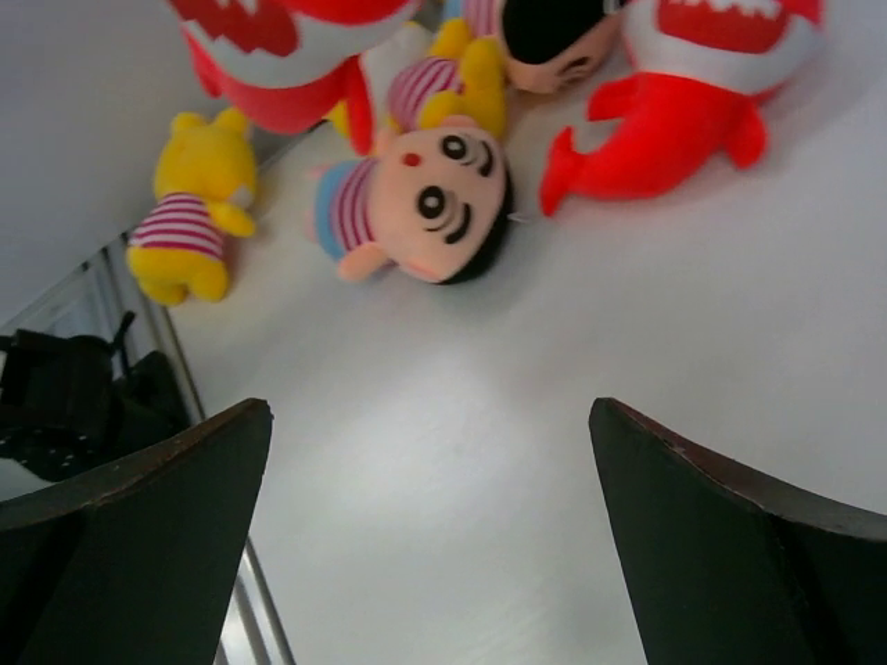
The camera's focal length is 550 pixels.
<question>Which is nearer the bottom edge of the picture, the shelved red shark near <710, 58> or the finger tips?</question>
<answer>The finger tips are closer to the bottom edge than the shelved red shark near <710, 58>.</answer>
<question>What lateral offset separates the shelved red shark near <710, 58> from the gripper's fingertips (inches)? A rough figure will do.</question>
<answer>Something like 7 inches to the right.</answer>
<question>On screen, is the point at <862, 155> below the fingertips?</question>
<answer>No.</answer>
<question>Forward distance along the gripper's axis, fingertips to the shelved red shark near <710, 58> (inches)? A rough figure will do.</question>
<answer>About 11 inches.</answer>
